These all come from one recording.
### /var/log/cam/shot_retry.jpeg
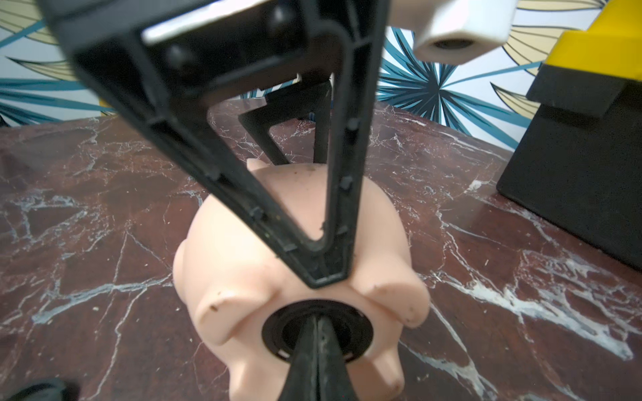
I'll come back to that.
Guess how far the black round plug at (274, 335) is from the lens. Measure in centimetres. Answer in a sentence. It's about 8.6 centimeters away.
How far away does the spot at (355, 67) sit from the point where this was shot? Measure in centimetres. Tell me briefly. About 5.0 centimeters from the camera.
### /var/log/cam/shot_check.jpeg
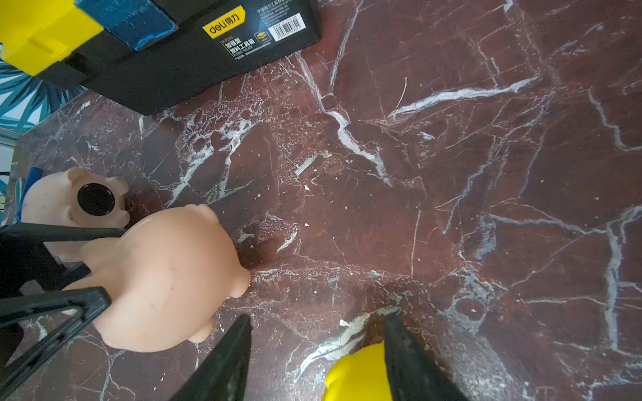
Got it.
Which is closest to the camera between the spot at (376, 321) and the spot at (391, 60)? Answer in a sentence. The nearer one is the spot at (376, 321).
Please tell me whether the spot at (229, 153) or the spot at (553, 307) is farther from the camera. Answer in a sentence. The spot at (229, 153) is further away.
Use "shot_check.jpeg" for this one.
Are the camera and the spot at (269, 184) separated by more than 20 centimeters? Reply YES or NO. YES
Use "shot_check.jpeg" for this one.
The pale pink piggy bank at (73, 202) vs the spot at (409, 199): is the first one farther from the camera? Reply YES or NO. YES
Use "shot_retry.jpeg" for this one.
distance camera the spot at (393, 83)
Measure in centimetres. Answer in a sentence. Its depth is about 57.2 centimeters.
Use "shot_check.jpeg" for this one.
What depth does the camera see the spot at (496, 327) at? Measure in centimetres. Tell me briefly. About 18.4 centimeters.
